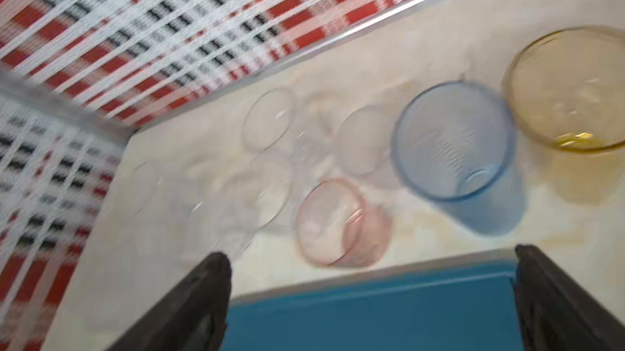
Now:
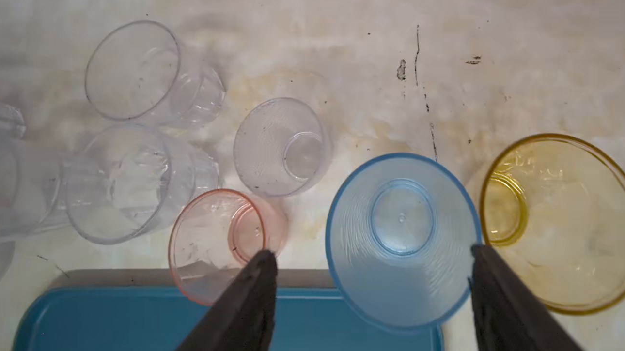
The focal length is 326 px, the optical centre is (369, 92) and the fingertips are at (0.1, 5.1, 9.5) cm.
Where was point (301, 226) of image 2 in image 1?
[400, 226]
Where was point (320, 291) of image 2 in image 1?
[417, 277]
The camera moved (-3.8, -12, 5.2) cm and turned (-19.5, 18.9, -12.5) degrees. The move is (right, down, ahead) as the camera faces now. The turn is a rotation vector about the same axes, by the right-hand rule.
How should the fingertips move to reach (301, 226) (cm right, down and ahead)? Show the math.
Same point in image 1: (400, 226)
Lens distortion: small
Without the rotation = (400, 226) rotated by (19.5, -18.9, 12.5) degrees = (275, 102)
Shift in y = 102 - 226 = -124 px
Pixels from centre = 102 - 92 = 10 px
Depth = (focal length · move down - pixels from centre · move ahead) / shift = (326 · (-12) - 10 · 5.2) / (-124) = (-3912 - 52) / (-124) = -3964 / (-124) = 32.0 cm
Right of the camera ≈ -6.7 cm
Down from the camera ≈ 12.3 cm
From the fingertips = (right, down, depth) - fingertips = (-6.7, 12.3, 32.0) - (0.1, 5.1, 9.5) = (-6.8, 7.2, 22.5) cm
Would closing now pinch that exact spot? no
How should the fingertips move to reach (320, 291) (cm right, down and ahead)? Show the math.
Same point in image 1: (417, 277)
Lens distortion: small
Without the rotation = (417, 277) rotated by (19.5, -18.9, 12.5) degrees = (283, 146)
Shift in y = 146 - 291 = -145 px
Pixels from centre = 146 - 92 = 54 px
Depth = (focal length · move down - pixels from centre · move ahead) / shift = (326 · (-12) - 54 · 5.2) / (-145) = (-3912 - 280.8) / (-145) = -4192.8 / (-145) = 28.9 cm
Right of the camera ≈ -4.3 cm
Down from the camera ≈ 16.5 cm
From the fingertips = (right, down, depth) - fingertips = (-4.3, 16.5, 28.9) - (0.1, 5.1, 9.5) = (-4.4, 11.4, 19.4) cm
Would closing now pinch that exact spot? no
